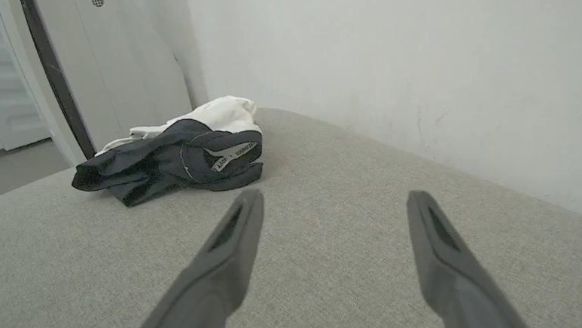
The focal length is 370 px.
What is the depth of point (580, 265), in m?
0.276
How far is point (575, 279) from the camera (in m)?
0.261
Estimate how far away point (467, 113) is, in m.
0.543
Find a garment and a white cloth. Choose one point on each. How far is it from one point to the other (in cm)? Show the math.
Garment: at (196, 152), depth ≈ 35.7 cm
White cloth: at (226, 113), depth ≈ 40.2 cm
Difference in the image plane ≈ 4.5 cm
Depth difference = 40.2 - 35.7 = 4.5 cm
Total distance = √(difference in the image plane² + depth difference²) = √(4.5² + 4.5²) = 6.4 cm
